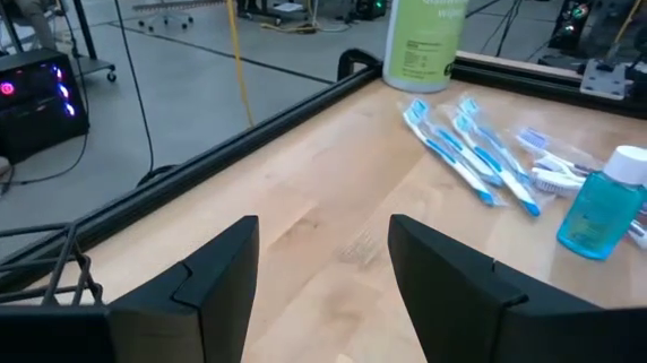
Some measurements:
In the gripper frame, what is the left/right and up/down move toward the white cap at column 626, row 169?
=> In the gripper frame, pointing the fingers straight at the white cap at column 626, row 169 calls for a shift of 221 mm right and 34 mm down.
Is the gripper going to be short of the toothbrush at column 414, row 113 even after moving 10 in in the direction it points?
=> yes
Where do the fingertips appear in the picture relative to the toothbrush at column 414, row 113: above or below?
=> In the picture, the fingertips are below the toothbrush at column 414, row 113.
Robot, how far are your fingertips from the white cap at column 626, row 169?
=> The Euclidean distance from the gripper fingertips to the white cap at column 626, row 169 is 262 mm.
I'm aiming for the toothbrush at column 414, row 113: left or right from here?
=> Horizontally, the toothbrush at column 414, row 113 is offset from the gripper to the right.
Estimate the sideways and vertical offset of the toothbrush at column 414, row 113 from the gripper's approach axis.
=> In the gripper's own frame, pointing the fingers straight at the toothbrush at column 414, row 113 calls for a shift of 153 mm right and 47 mm down.
